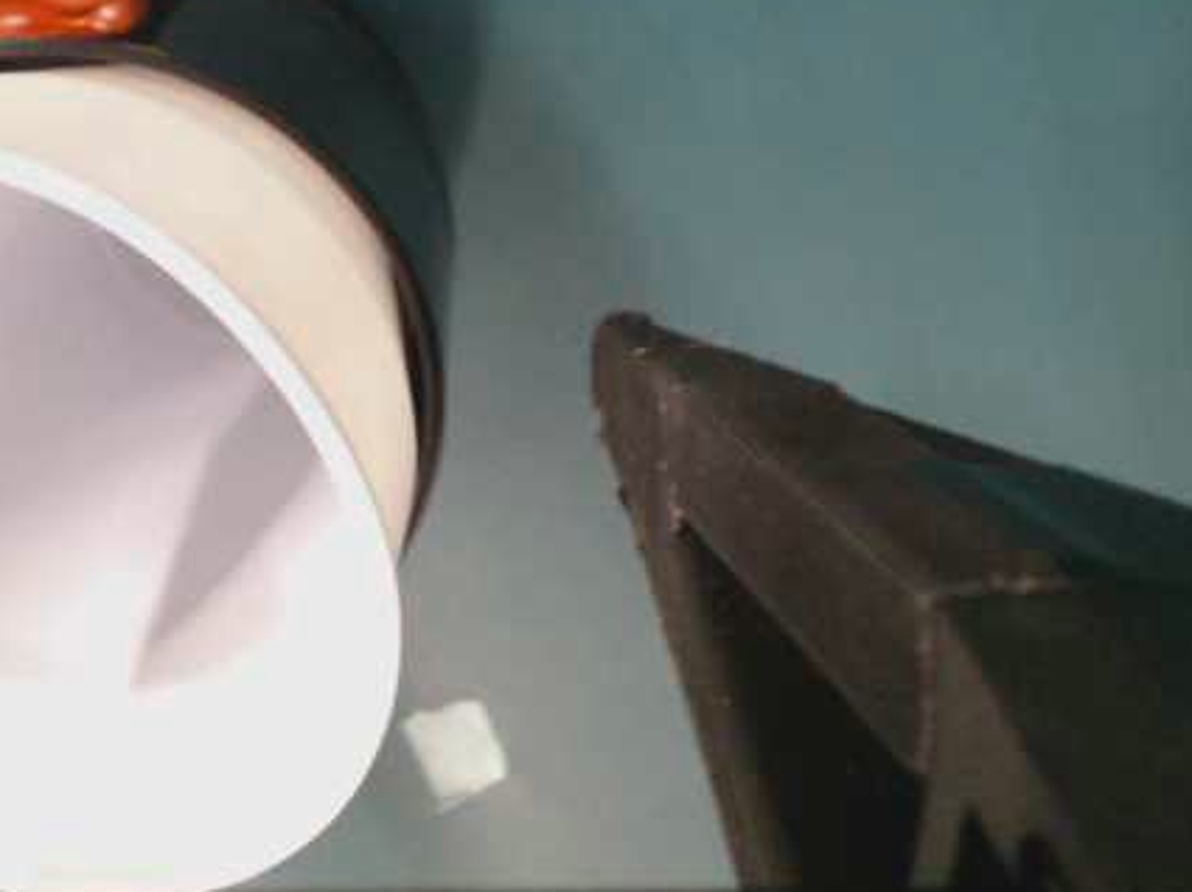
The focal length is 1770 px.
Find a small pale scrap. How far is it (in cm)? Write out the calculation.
Location: (455, 741)
Edge pixels: (421, 765), (493, 734)
Size in the image = √((493 - 421)² + (765 - 734)²) = 78 px
Actual size ≈ 1.2 cm
Depth = focal length × actual size / size in the image = 1770 × 1.2 / 78 = 27.2 cm
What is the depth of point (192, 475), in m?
0.210
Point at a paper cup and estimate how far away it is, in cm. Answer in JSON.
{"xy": [180, 237], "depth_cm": 13.2}
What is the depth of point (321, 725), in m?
0.165
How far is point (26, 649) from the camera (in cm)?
19.1
